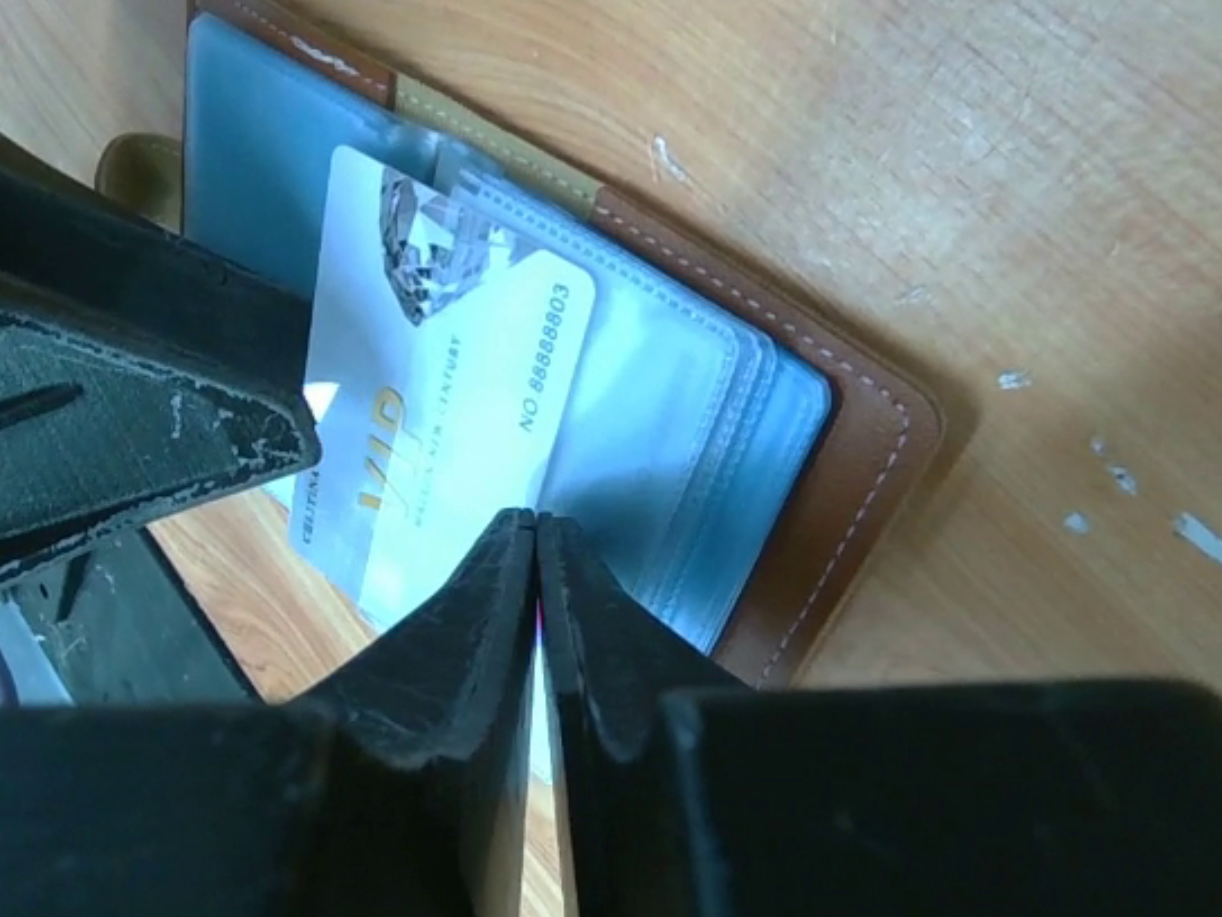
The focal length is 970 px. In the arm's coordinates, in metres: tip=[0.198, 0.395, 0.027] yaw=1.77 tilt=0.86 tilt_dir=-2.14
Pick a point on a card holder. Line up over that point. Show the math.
Card holder: pixel (874, 443)
Going straight down, the gripper lands at: (580, 500)
Error right in the picture ≈ 0.050 m
Error up in the picture ≈ 0.022 m
Picture right, in the arm's axes = (cos(yaw), sin(yaw)) = (cos(1.77), sin(1.77)) = (-0.198, 0.980)
Picture up, in the arm's axes = (-sin(yaw), cos(yaw)) = (-0.980, -0.198)
Move = error right × picture right + error up × picture up = 0.050 × (-0.198, 0.980) + 0.022 × (-0.980, -0.198) = (-0.031, 0.045) m
New position = tip + move = (0.198, 0.395) + (-0.031, 0.045) = (0.167, 0.440) m
Distance to move = √((-0.031)² + 0.045²) = 0.055 m
Lined up to begin with (within 0.02 m)? 0.055 ≥ 0.02, so no
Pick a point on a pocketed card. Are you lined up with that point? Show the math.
Pocketed card: pixel (445, 333)
Going straight down, the gripper lands at: (580, 500)
Error right in the picture ≈ -0.016 m
Error up in the picture ≈ 0.029 m
Picture right, in the arm's axes = (cos(yaw), sin(yaw)) = (cos(1.77), sin(1.77)) = (-0.198, 0.980)
Picture up, in the arm's axes = (-sin(yaw), cos(yaw)) = (-0.980, -0.198)
Move = error right × picture right + error up × picture up = -0.016 × (-0.198, 0.980) + 0.029 × (-0.980, -0.198) = (-0.025, -0.021) m
New position = tip + move = (0.198, 0.395) + (-0.025, -0.021) = (0.173, 0.374) m
Distance to move = √((-0.025)² + (-0.021)²) = 0.033 m
Lined up (within 0.02 m)? 0.033 ≥ 0.02, so no
